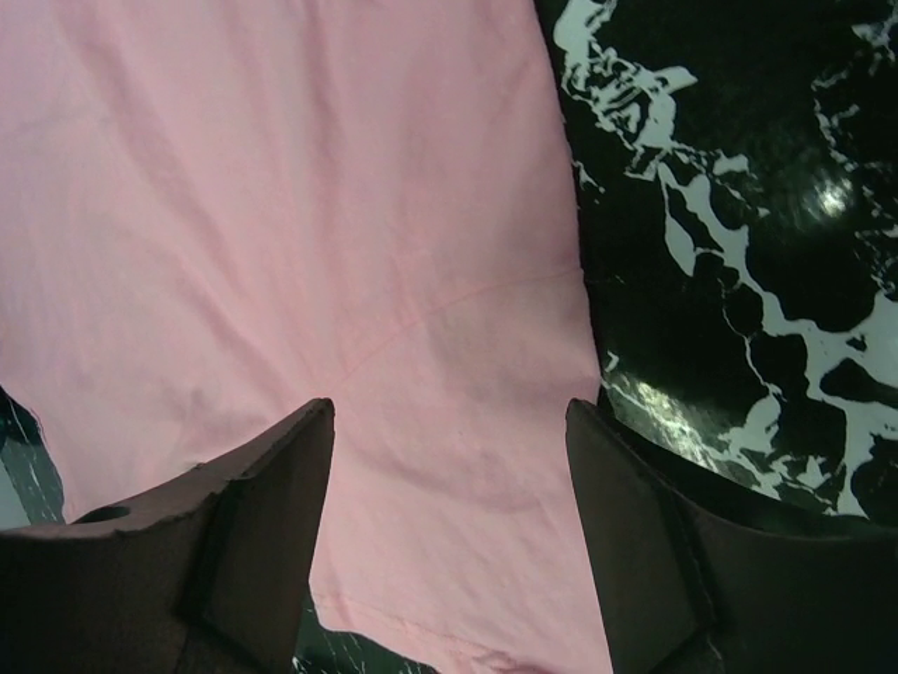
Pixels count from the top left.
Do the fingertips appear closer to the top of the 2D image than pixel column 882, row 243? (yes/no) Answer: no
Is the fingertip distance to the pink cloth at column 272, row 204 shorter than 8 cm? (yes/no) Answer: no
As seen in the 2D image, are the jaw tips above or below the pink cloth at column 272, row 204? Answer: below
